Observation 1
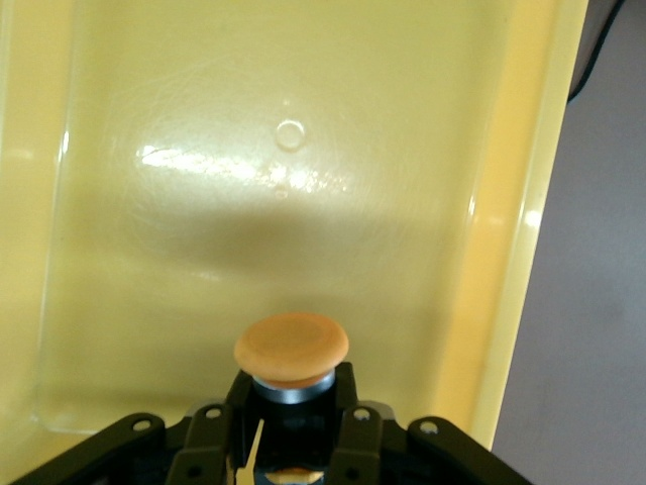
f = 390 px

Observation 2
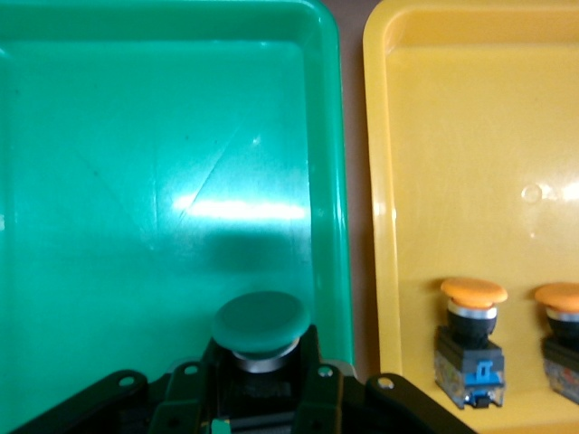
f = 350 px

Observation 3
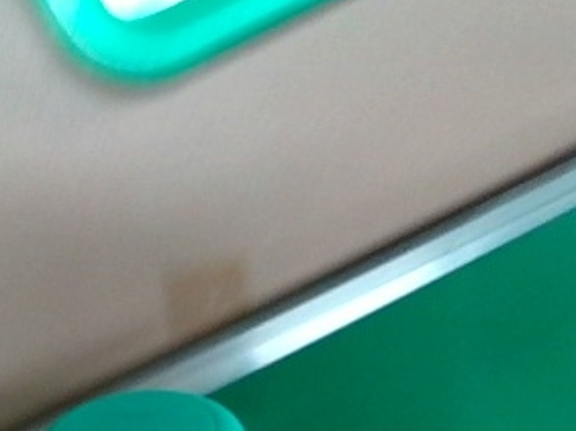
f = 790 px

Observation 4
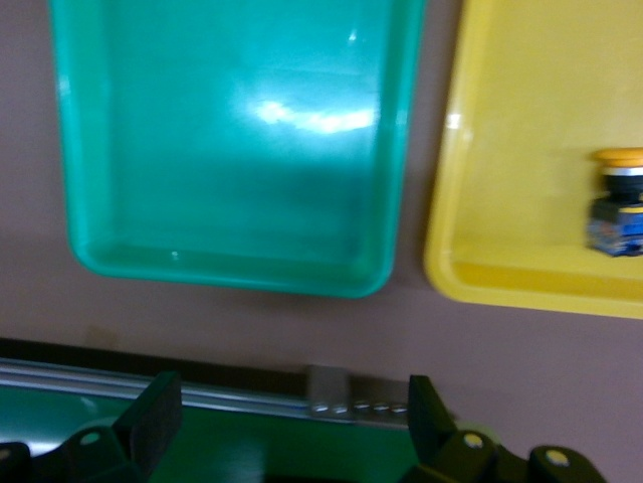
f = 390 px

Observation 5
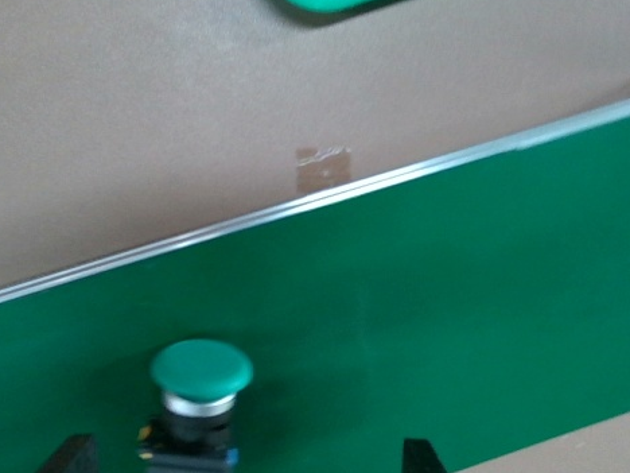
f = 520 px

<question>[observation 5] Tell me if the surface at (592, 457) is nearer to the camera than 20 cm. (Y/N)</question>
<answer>N</answer>
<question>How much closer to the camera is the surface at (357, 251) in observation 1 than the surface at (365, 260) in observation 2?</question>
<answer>3.6 cm</answer>
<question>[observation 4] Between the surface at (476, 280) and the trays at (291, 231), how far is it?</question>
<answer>Approx. 15.3 cm</answer>
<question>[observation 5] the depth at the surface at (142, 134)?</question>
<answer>Approx. 26.0 cm</answer>
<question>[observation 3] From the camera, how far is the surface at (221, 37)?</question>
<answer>Approx. 23.3 cm</answer>
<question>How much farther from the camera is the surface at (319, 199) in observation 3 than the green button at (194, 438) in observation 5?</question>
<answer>6.9 cm</answer>
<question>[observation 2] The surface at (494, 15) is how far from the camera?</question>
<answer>Approx. 23.5 cm</answer>
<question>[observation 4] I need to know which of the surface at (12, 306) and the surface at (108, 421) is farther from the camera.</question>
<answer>The surface at (12, 306)</answer>
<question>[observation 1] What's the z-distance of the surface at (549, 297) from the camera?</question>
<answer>Approx. 23.6 cm</answer>
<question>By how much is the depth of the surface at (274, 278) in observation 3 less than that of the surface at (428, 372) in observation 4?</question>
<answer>7.5 cm</answer>
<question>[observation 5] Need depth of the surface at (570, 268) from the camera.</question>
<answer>Approx. 24.1 cm</answer>
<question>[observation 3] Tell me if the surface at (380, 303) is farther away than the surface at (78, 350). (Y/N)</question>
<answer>N</answer>
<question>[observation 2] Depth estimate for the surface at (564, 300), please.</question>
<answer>Approx. 23.7 cm</answer>
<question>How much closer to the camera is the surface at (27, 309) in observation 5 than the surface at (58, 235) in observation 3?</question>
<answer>5.1 cm</answer>
